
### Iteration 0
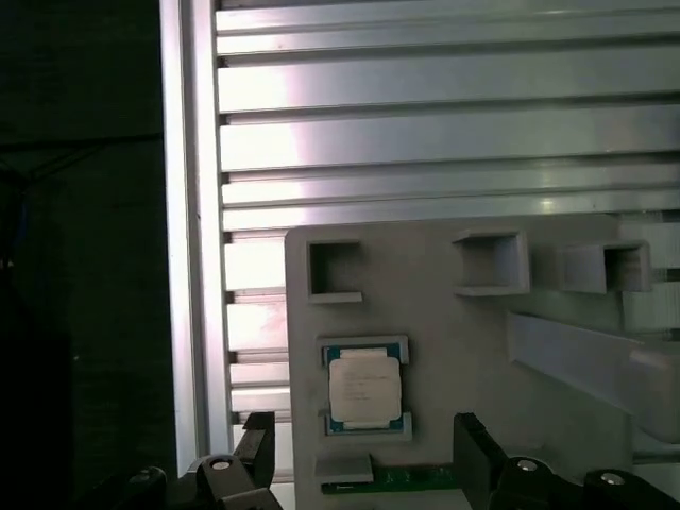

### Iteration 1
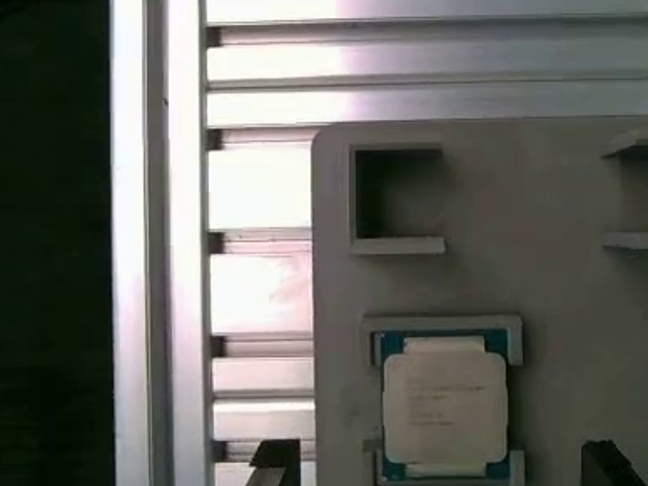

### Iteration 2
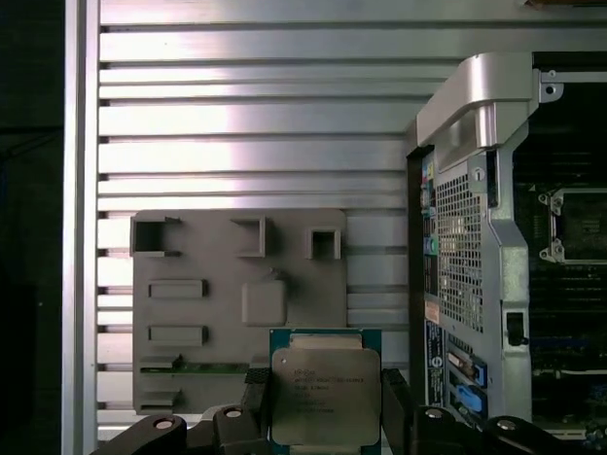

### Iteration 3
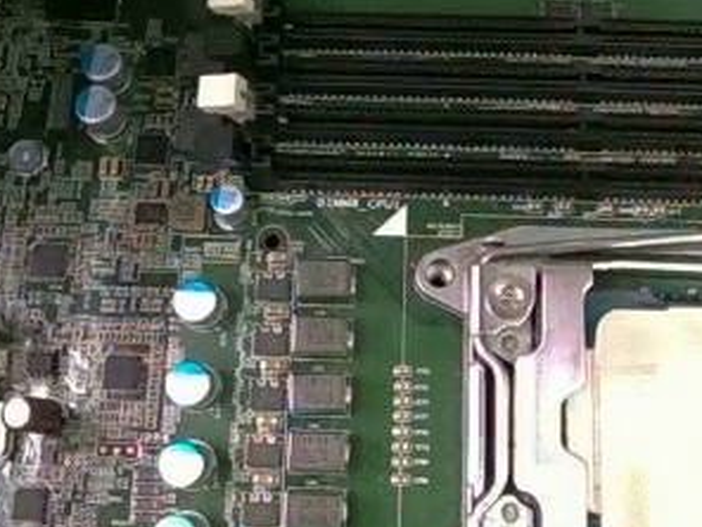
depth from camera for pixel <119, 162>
18.6 cm
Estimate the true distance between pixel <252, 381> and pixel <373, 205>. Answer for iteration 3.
4.0 cm
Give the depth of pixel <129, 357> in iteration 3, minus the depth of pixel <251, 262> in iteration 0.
-10.4 cm
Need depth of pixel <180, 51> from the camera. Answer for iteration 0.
28.3 cm
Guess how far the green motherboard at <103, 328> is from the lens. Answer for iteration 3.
17.9 cm
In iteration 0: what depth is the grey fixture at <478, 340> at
27.1 cm
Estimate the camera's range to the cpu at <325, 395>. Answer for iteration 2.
14.9 cm
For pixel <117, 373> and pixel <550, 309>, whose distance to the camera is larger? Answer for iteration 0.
Pixel <117, 373>
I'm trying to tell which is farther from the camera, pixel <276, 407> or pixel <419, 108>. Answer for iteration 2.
Pixel <419, 108>
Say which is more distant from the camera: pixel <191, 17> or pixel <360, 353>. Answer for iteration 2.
Pixel <191, 17>
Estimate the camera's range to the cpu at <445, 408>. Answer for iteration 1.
23.0 cm
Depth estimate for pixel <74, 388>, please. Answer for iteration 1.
114.6 cm
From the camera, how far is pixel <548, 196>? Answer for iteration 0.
28.0 cm
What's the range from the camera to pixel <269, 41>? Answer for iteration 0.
28.5 cm
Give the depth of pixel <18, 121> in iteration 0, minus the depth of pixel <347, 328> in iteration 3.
96.4 cm
